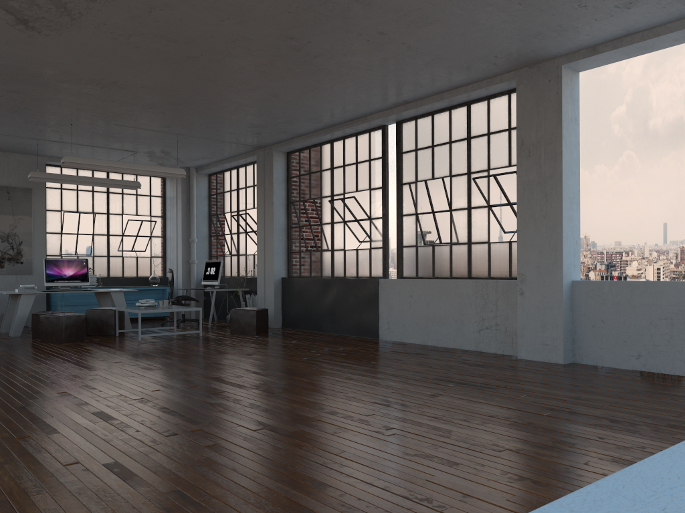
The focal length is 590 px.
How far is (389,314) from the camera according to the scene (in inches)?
336

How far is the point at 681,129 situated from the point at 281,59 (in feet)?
98.7

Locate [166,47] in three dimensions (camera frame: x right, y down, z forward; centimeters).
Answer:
(-176, -227, 595)

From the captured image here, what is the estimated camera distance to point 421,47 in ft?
19.7

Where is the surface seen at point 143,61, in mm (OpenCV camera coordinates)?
(-2136, -2270, 6364)

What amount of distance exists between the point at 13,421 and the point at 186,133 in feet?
21.6

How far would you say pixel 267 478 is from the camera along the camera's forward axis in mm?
2834

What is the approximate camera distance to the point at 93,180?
10498 millimetres

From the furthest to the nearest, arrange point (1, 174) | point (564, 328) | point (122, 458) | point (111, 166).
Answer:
point (1, 174)
point (111, 166)
point (564, 328)
point (122, 458)

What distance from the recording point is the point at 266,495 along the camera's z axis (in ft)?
8.60

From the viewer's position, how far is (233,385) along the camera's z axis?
17.0 ft

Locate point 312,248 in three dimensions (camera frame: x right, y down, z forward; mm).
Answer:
(-515, -431, 10267)

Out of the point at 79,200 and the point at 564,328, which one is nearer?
the point at 564,328

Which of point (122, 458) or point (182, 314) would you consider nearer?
point (122, 458)

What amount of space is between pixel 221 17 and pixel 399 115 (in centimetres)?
350

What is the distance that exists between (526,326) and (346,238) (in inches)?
1443

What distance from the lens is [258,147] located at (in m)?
10.7

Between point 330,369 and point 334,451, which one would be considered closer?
point 334,451

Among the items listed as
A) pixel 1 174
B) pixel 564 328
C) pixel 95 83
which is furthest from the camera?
pixel 1 174

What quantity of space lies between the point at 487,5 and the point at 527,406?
132 inches

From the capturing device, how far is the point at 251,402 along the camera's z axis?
451 centimetres

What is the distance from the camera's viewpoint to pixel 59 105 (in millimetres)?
7987

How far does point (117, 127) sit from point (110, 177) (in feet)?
11.8
